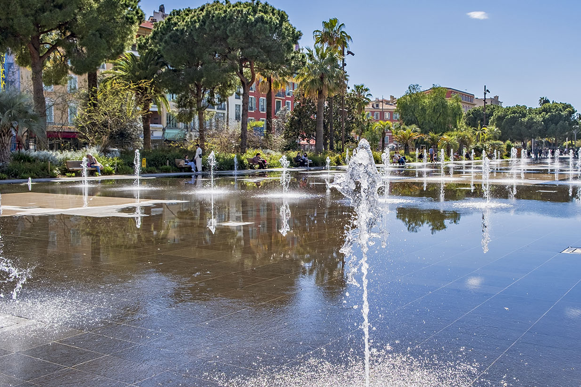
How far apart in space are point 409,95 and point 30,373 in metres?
74.4

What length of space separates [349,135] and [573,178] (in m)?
34.3

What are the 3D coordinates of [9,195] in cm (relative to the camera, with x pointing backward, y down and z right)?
(-1848, 7, -848)

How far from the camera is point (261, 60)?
37.5m

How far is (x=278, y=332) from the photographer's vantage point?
4862mm

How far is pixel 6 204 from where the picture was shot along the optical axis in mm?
15515

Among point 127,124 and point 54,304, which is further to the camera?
point 127,124

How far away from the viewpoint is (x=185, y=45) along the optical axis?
125ft

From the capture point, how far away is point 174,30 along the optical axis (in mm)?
37840

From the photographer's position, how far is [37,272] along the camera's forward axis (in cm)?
729

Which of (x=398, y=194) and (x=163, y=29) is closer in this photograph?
(x=398, y=194)

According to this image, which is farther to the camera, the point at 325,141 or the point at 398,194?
the point at 325,141

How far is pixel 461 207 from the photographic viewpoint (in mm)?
14182

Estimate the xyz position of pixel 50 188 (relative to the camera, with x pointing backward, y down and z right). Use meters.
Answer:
(-21.81, -0.18, -8.57)

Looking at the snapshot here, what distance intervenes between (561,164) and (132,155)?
36.7 meters

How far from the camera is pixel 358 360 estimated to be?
13.8ft

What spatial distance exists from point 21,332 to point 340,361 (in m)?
2.68

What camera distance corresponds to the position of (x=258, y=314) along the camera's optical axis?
5.38 metres

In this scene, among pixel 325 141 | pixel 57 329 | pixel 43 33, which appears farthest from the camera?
pixel 325 141

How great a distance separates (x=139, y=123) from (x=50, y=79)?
5.98m

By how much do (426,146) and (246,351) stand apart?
66309 mm

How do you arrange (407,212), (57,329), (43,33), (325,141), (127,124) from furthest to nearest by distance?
1. (325,141)
2. (127,124)
3. (43,33)
4. (407,212)
5. (57,329)

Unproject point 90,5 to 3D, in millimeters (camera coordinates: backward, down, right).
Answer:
(-31481, -9602, -10230)
